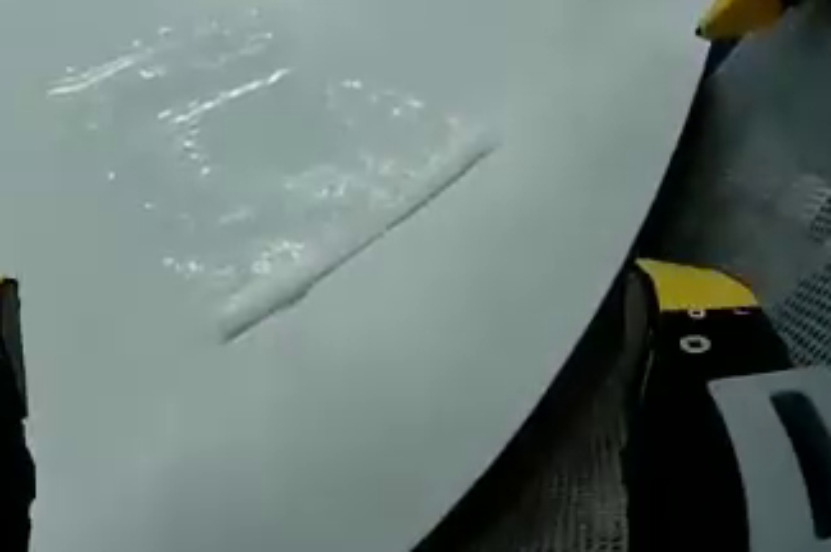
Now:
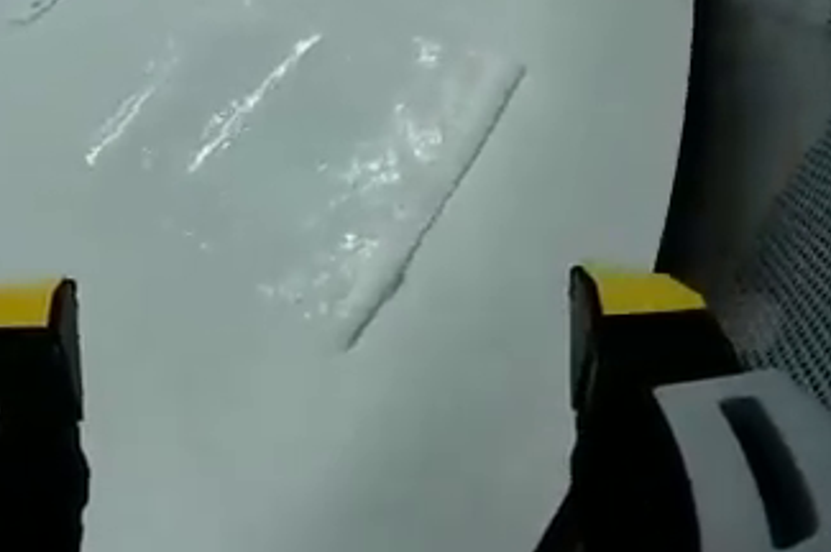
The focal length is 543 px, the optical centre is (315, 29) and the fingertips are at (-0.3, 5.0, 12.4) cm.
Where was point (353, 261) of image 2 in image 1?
[265, 264]
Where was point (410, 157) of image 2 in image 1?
[359, 189]
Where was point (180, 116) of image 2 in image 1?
[148, 93]
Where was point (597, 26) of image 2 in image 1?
[579, 130]
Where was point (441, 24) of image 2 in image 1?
[429, 87]
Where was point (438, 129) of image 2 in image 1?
[395, 173]
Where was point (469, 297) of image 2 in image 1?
[366, 331]
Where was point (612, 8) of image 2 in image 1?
[599, 119]
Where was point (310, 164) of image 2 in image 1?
[261, 168]
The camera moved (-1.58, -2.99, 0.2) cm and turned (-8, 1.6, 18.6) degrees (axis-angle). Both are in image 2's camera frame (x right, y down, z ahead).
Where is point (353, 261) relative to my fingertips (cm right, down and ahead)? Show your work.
In image 1: (265, 264)
Lens distortion: significant, but it mostly cancels in the depth
Without the rotation = (265, 264) rotated by (8, -1.6, -18.6) degrees = (315, 186)
Shift in y = 186 − 261 = -75 px
Pixels from centre = 186 − 29 = 157 px
Depth = (focal length × move down − pixels from centre × move ahead) ÷ shift = (543 × (-2.99) − 157 × 0.2) ÷ (-75) = (-1623.57 − 31.4) ÷ (-75) = -1654.97 ÷ (-75) = 22.1 cm
Right of the camera ≈ 1.7 cm
Down from the camera ≈ 10.1 cm
Offset = (right, down, depth) − fingertips = (1.7, 10.1, 22.1) − (-0.3, 5.0, 12.4) = (2.0, 5.1, 9.7) cm
Between the fingers? no
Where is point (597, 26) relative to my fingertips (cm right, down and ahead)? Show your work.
In image 1: (579, 130)
Lens distortion: significant, but it mostly cancels in the depth
Without the rotation = (579, 130) rotated by (8, -1.6, -18.6) degrees = (565, -31)
Shift in y = -31 − 26 = -57 px
Pixels from centre = -31 − 29 = -60 px
Depth = (focal length × move down − pixels from centre × move ahead) ÷ shift = (543 × (-2.99) − (-60) × 0.2) ÷ (-57) = (-1623.57 − (-12)) ÷ (-57) = -1611.57 ÷ (-57) = 28.3 cm
Right of the camera ≈ 16.3 cm
Down from the camera ≈ -0.1 cm
Offset = (right, down, depth) − fingertips = (16.3, -0.1, 28.3) − (-0.3, 5.0, 12.4) = (16.6, -5.1, 15.9) cm
Between the fingers? no
